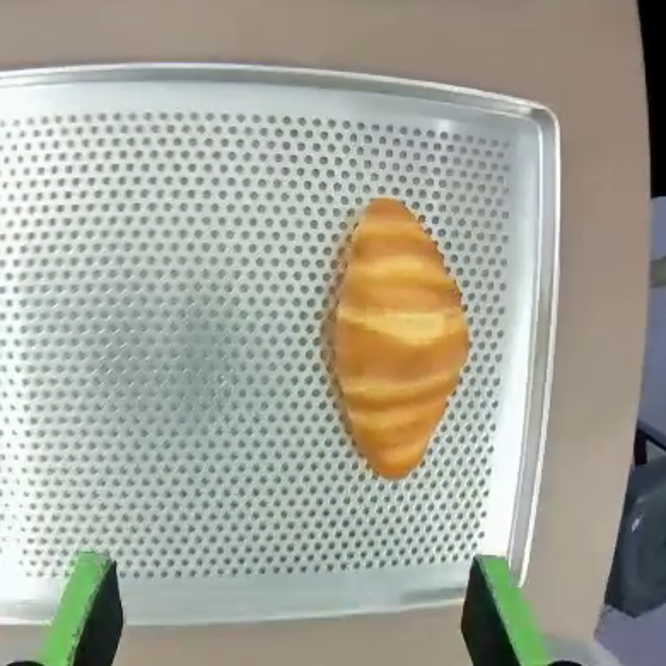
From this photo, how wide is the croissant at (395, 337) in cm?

Looks like 7.2 cm.

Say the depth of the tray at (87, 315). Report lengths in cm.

It's roughly 31.4 cm from the lens.

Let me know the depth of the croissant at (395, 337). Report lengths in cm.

I'd say 28.9 cm.

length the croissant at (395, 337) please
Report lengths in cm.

Roughly 13.0 cm.

